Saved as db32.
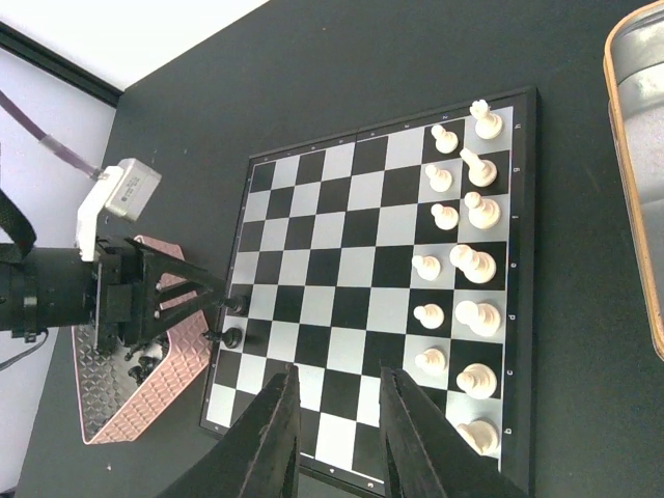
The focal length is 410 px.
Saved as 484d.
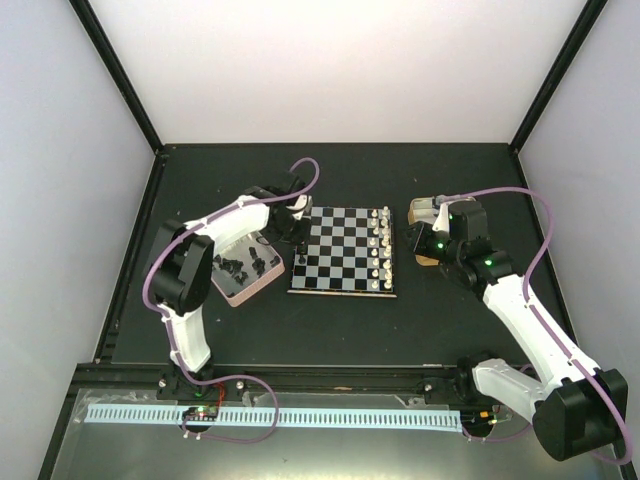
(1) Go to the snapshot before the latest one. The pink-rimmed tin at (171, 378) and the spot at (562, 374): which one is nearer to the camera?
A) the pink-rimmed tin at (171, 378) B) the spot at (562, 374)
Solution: B)
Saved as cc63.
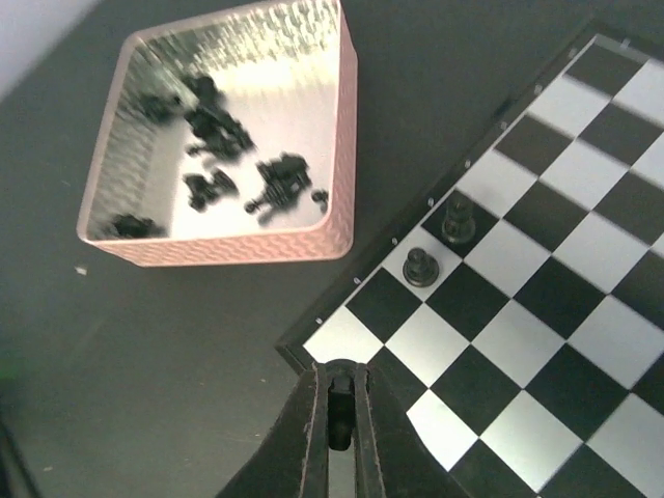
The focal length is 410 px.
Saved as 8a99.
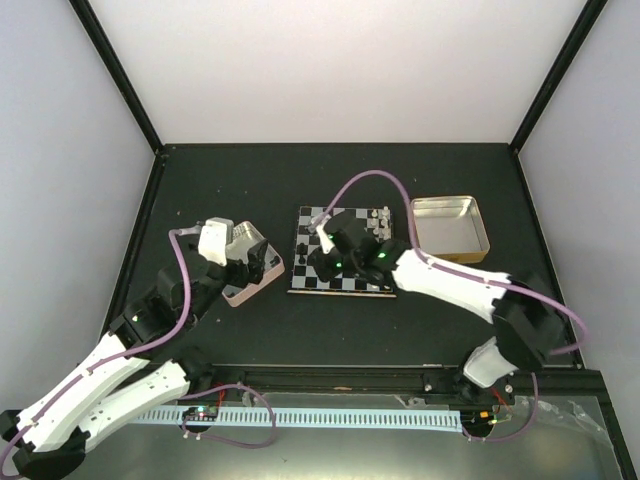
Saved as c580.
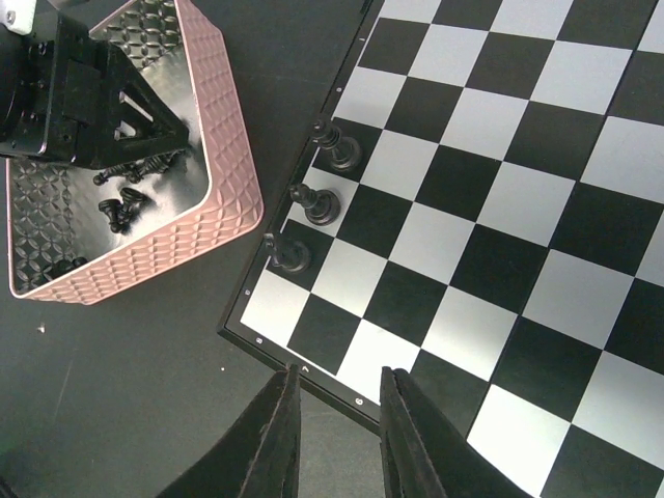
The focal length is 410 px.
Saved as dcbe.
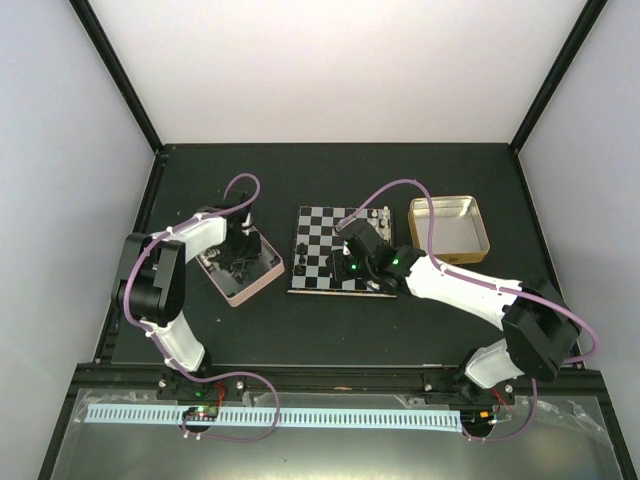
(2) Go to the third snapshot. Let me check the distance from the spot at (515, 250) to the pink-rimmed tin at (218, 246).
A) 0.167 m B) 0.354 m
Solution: A)
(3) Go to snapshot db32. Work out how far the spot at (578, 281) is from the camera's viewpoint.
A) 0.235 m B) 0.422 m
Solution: A)
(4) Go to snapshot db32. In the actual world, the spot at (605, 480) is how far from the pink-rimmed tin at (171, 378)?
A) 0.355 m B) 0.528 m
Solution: A)
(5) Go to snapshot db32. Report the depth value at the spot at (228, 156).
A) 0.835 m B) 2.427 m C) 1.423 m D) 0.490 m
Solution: D)
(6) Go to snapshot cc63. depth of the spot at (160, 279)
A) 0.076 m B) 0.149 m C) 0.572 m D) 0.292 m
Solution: D)
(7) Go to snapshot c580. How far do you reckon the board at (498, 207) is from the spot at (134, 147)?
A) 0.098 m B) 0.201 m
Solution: B)
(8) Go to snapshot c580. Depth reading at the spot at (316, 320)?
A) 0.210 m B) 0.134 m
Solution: A)
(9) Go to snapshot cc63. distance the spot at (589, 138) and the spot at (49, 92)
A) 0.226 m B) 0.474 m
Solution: B)
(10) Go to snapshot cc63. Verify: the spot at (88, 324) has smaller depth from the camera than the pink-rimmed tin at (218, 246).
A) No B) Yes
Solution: A)
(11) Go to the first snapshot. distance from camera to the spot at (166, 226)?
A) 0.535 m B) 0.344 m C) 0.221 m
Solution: A)
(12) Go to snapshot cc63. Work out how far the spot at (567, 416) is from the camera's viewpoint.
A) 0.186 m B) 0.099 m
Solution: A)
